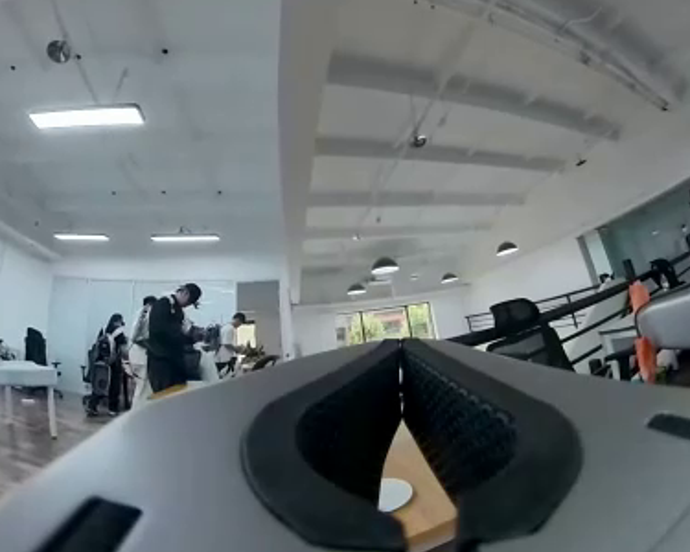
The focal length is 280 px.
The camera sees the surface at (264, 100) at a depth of 2.91 meters.
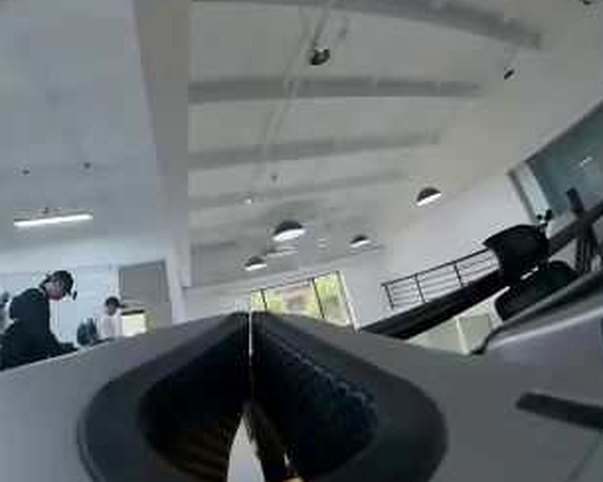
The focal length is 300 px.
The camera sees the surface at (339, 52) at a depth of 3.32 meters.
